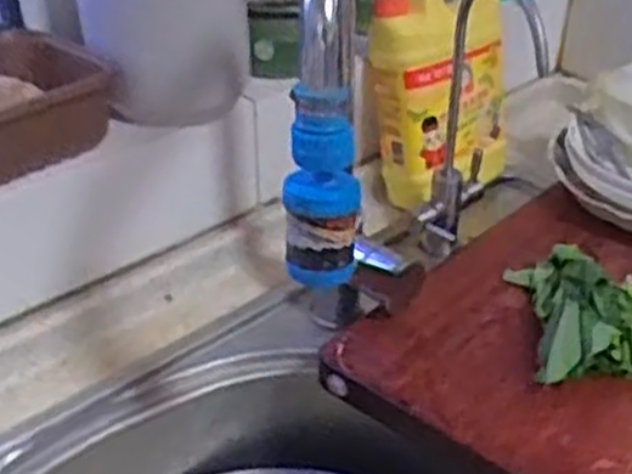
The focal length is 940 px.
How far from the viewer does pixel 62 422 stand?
2.348 ft

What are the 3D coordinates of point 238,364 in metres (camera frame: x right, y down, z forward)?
(-0.064, 0.106, 0.784)

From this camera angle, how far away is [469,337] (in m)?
0.741

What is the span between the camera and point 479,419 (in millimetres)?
659

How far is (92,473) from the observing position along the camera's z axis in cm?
75.2

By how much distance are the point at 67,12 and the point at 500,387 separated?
444 millimetres

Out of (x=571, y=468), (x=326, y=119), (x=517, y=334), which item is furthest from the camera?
(x=517, y=334)

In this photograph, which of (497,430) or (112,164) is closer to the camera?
(497,430)

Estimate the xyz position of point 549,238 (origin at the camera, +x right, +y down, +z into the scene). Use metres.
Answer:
(0.216, 0.001, 0.855)

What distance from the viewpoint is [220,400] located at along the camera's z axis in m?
0.769

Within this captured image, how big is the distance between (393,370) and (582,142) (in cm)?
36.5

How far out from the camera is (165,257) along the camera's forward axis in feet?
2.695

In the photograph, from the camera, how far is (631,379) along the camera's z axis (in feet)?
2.264

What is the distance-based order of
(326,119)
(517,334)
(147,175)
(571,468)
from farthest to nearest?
(147,175) > (517,334) > (571,468) > (326,119)

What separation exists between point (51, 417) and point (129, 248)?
18.0 centimetres

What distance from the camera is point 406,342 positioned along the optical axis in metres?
0.734

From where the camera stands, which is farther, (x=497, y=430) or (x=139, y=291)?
(x=139, y=291)

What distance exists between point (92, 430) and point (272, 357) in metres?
0.155

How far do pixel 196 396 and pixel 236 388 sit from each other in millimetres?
33

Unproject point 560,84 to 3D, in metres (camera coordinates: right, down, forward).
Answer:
(0.283, -0.175, 1.085)

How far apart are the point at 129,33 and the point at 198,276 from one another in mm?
206

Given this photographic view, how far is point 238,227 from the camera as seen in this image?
85.8 cm

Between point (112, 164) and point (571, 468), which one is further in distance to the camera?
point (112, 164)
